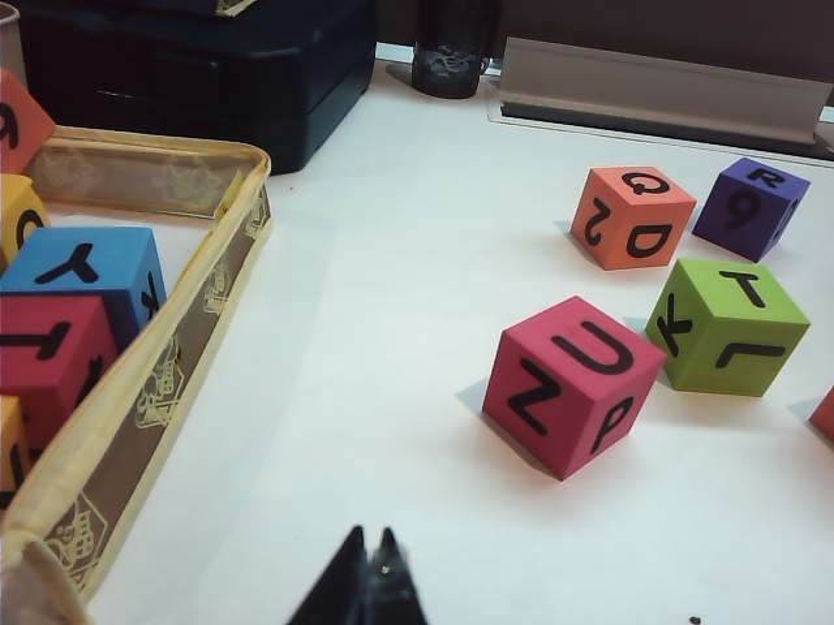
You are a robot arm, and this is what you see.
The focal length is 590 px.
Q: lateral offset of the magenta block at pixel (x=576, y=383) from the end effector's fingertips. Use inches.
2.6 in right, roughly.
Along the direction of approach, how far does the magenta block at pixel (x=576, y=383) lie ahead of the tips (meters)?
About 0.124 m along the axis.
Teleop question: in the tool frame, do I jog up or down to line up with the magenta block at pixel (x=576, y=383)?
Go down.
